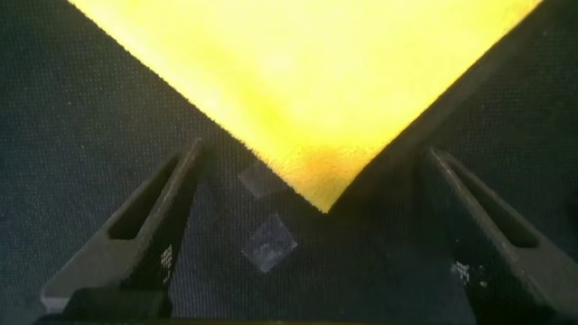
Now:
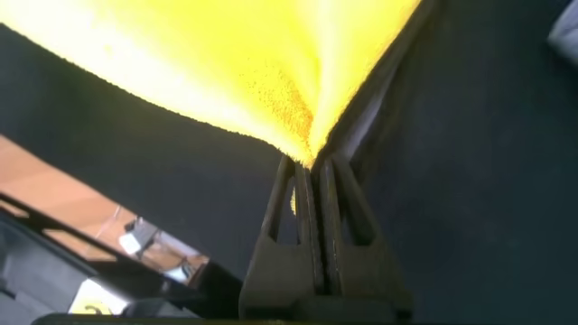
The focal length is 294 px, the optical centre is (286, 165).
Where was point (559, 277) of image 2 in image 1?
out of view
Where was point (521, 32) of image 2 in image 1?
[543, 187]
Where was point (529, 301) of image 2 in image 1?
out of view
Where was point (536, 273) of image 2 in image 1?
out of view
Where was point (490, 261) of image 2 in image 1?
out of view
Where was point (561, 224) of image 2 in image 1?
out of view
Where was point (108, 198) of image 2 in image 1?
out of view
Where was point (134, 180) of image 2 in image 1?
out of view
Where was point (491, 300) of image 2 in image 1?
out of view
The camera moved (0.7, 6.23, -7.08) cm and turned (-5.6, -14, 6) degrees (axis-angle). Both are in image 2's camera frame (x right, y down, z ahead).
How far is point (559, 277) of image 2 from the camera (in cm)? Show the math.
Match in image 1: out of view, so can't triangulate
Depth by eye ≈ 21.6 cm
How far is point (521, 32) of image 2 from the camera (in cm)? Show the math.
Match in image 1: (543, 187)
Lens distortion: small
With the camera's turn undone = (543, 187) rotated by (5.6, 14, -6) degrees = (709, 120)
Disparity in x = 709 − 521 = 188 px
Pixels from centre = 709 − 286 = 423 px
Depth = (focal length × move right − pixels from centre × move ahead) ÷ disparity = (294 × 0.7 − 423 × (-7.08)) ÷ 188 = (205.8 − (-2994.84)) ÷ 188 = 3200.64 ÷ 188 = 17.0 cm
